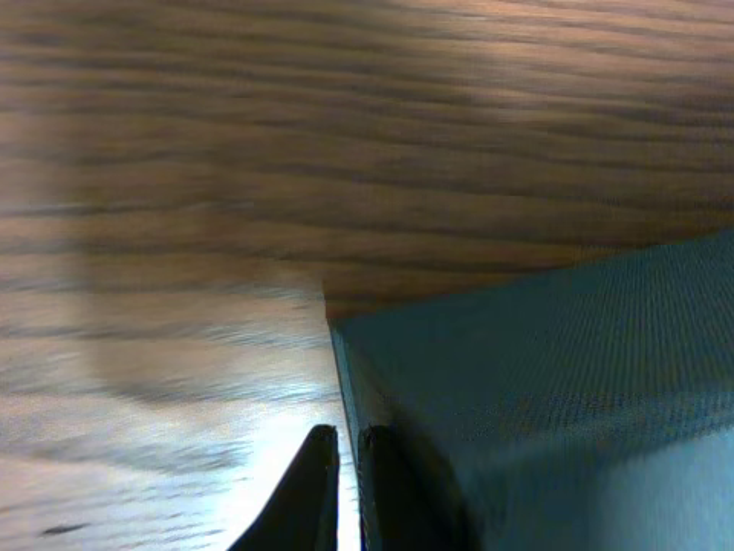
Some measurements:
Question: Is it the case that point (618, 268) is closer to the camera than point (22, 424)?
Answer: nope

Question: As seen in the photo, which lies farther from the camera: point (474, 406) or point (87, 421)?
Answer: point (87, 421)

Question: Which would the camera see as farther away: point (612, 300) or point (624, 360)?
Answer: point (612, 300)

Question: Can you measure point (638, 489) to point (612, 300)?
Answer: 6.3 cm

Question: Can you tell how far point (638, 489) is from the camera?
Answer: 7.7 cm

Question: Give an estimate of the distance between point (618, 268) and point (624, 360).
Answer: 5.9 cm

